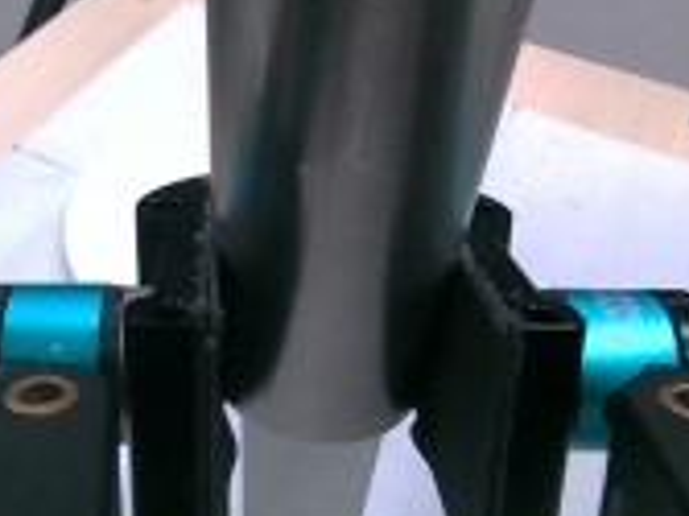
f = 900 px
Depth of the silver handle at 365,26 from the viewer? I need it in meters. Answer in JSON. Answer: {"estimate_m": 0.067}
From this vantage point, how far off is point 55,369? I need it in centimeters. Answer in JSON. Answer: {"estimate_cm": 7.2}
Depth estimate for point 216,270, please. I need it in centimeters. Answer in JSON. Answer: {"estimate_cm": 9.0}
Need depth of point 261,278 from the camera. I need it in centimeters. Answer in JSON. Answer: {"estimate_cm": 8.8}
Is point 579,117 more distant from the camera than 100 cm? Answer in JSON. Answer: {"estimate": false}
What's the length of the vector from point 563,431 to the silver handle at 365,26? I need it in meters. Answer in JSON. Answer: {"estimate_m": 0.040}
